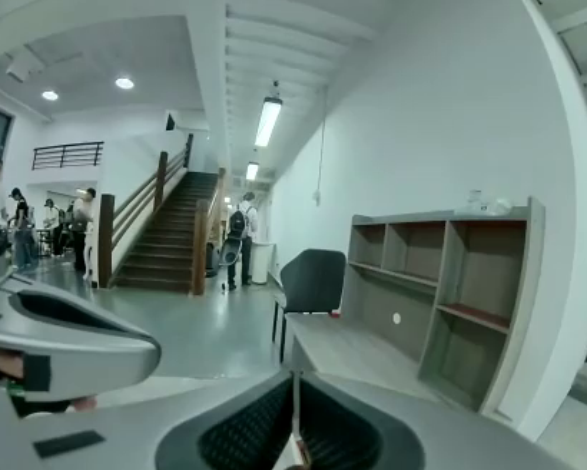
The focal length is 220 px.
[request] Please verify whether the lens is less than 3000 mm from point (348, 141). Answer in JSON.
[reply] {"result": true}
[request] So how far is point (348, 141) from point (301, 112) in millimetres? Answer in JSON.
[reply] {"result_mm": 1486}
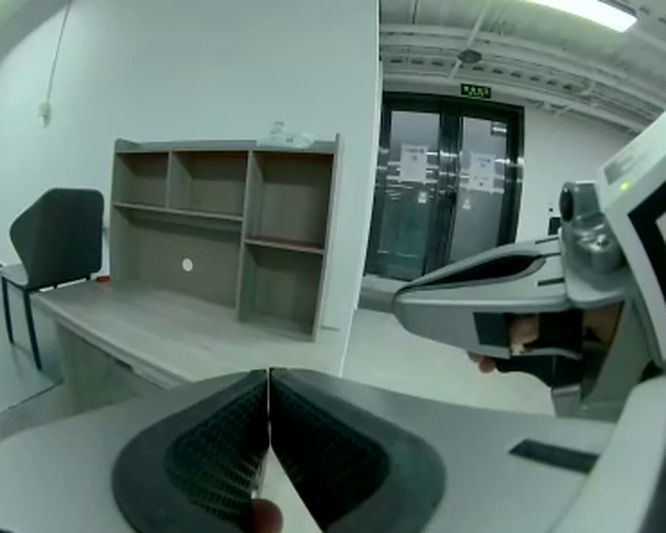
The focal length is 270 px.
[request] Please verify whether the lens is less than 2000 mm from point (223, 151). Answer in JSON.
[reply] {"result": true}
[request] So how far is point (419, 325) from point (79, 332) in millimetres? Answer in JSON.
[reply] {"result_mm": 944}
